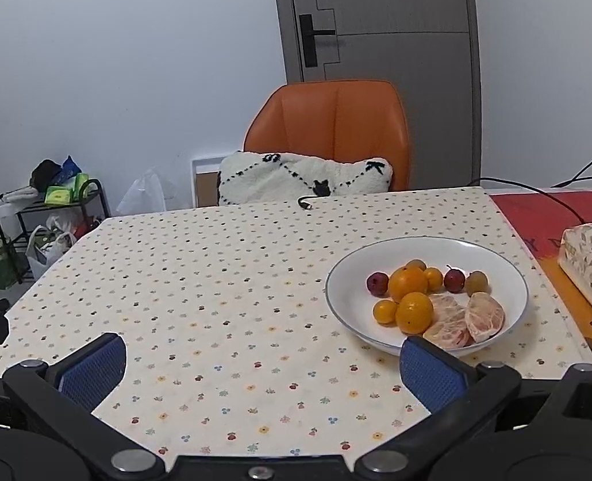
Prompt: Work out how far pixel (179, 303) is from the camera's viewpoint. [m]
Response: 0.491m

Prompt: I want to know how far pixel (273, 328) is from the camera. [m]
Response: 0.430m

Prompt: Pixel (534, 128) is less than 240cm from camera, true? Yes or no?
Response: yes

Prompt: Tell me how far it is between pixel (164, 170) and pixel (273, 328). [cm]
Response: 171.4cm

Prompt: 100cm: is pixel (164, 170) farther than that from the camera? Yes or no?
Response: yes

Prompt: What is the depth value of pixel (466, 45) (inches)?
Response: 65.5in

